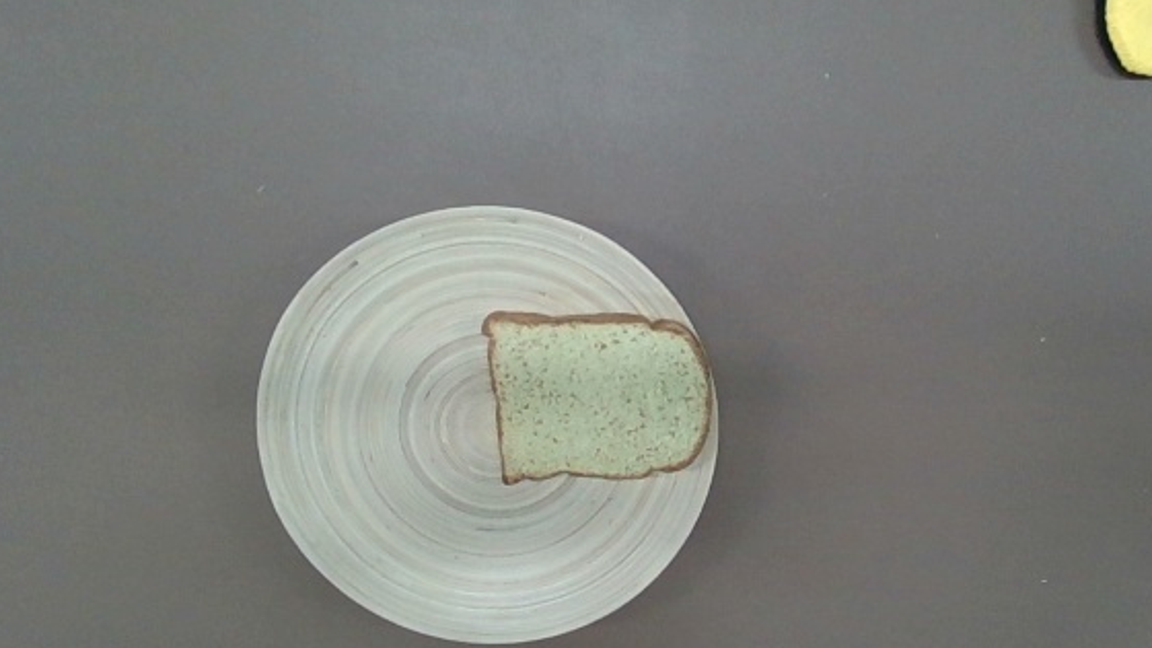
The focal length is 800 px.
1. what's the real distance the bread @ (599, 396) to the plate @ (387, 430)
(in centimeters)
15.0 centimeters
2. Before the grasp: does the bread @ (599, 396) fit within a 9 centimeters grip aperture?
No
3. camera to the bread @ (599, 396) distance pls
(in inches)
20.3 inches
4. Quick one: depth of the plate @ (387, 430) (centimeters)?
54.4 centimeters
